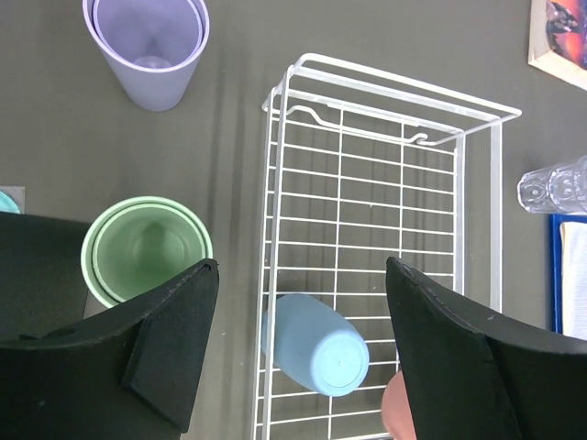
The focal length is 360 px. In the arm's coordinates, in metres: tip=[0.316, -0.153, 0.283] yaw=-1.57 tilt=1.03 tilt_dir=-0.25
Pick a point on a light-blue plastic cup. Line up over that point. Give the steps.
Light-blue plastic cup: pixel (321, 350)
Spot straight below the gripper: (213, 263)
Error right in the picture ≈ 0.062 m
Error up in the picture ≈ -0.066 m
Picture right, in the arm's axes = (cos(yaw), sin(yaw)) = (cos(-1.57), sin(-1.57)) = (0.001, -1.000)
Picture up, in the arm's axes = (-sin(yaw), cos(yaw)) = (1.000, 0.001)
Move = error right × picture right + error up × picture up = 0.062 × (0.001, -1.000) + (-0.066) × (1.000, 0.001) = (-0.066, -0.062) m
Goal = tip + move = (0.316, -0.153) + (-0.066, -0.062) = (0.250, -0.215) m
Distance to move = √((-0.066)² + (-0.062)²) = 0.091 m
Already lined up (within 0.02 m)? 0.091 ≥ 0.02, so no
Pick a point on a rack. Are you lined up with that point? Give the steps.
Rack: pixel (365, 146)
Spot straight below the gripper: (213, 263)
Error right in the picture ≈ 0.189 m
Error up in the picture ≈ 0.150 m
Picture right, in the arm's axes = (cos(yaw), sin(yaw)) = (cos(-1.57), sin(-1.57)) = (0.001, -1.000)
Picture up, in the arm's axes = (-sin(yaw), cos(yaw)) = (1.000, 0.001)
Move = error right × picture right + error up × picture up = 0.189 × (0.001, -1.000) + 0.150 × (1.000, 0.001) = (0.150, -0.189) m
Goal = tip + move = (0.316, -0.153) + (0.150, -0.189) = (0.466, -0.342) m
Distance to move = √(0.150² + (-0.189)²) = 0.241 m
Lined up (within 0.02 m)? 0.241 ≥ 0.02, so no
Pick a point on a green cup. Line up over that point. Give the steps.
Green cup: pixel (143, 240)
Spot straight below the gripper: (213, 263)
Error right in the picture ≈ -0.073 m
Error up in the picture ≈ 0.023 m
Picture right, in the arm's axes = (cos(yaw), sin(yaw)) = (cos(-1.57), sin(-1.57)) = (0.001, -1.000)
Picture up, in the arm's axes = (-sin(yaw), cos(yaw)) = (1.000, 0.001)
Move = error right × picture right + error up × picture up = -0.073 × (0.001, -1.000) + 0.023 × (1.000, 0.001) = (0.023, 0.073) m
Goal = tip + move = (0.316, -0.153) + (0.023, 0.073) = (0.339, -0.080) m
Distance to move = √(0.023² + 0.073²) = 0.077 m
Already lined up (within 0.02 m)? 0.077 ≥ 0.02, so no
